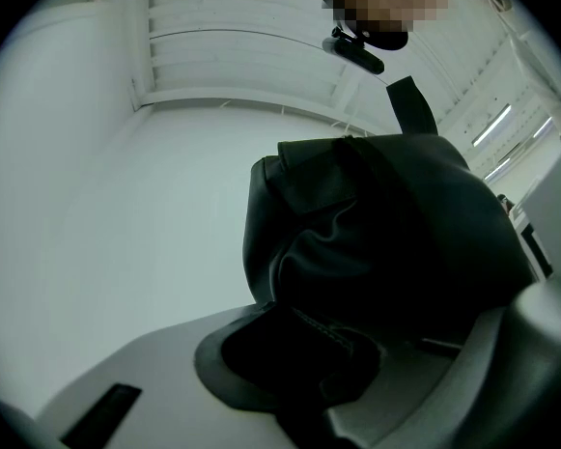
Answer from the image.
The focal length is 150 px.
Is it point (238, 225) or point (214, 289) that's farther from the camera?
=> point (238, 225)
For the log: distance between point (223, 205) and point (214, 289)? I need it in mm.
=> 363 millimeters
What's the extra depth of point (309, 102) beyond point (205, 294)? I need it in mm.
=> 679 millimeters
